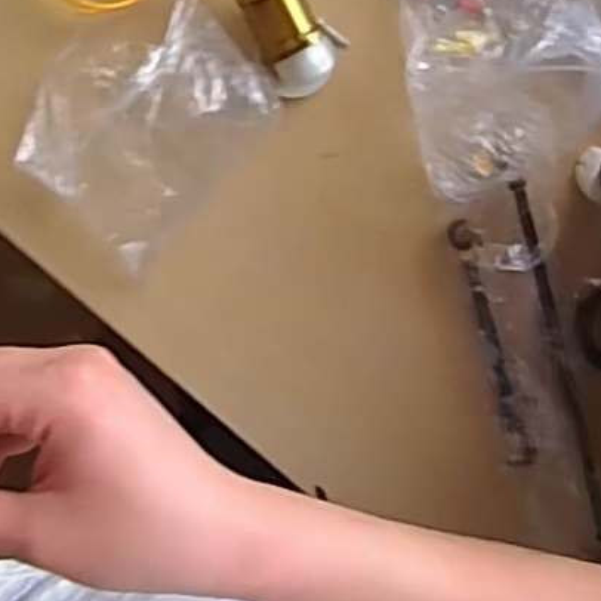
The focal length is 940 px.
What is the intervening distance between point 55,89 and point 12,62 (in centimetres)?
4.1

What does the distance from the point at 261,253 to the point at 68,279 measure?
171 mm

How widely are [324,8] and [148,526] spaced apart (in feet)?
1.48

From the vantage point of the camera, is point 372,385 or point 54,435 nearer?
point 54,435

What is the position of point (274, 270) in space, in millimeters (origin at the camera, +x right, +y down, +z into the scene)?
(-21, -25, 768)

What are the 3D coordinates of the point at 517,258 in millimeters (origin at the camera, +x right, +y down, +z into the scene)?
(156, -31, 679)

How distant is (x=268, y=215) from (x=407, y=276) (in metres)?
0.12

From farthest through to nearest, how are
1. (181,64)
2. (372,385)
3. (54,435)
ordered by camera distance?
(372,385), (181,64), (54,435)

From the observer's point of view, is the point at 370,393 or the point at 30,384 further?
the point at 370,393

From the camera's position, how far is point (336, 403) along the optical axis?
0.78 meters

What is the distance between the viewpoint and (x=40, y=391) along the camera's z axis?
32.7 cm

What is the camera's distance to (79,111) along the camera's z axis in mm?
639

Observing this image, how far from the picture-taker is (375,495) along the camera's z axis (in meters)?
0.77

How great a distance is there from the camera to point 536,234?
0.69 meters

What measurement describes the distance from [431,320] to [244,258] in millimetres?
159

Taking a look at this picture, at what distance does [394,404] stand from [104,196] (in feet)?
0.94

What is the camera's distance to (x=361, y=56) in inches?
26.63

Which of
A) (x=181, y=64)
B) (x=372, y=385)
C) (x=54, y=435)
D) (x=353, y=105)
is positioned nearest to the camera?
(x=54, y=435)

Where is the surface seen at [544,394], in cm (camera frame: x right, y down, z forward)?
(17.9, 6.9, 70.1)

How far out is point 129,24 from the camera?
64.0 centimetres

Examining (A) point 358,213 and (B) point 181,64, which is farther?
(A) point 358,213

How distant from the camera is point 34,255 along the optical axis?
65.3 cm

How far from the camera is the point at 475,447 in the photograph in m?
0.73
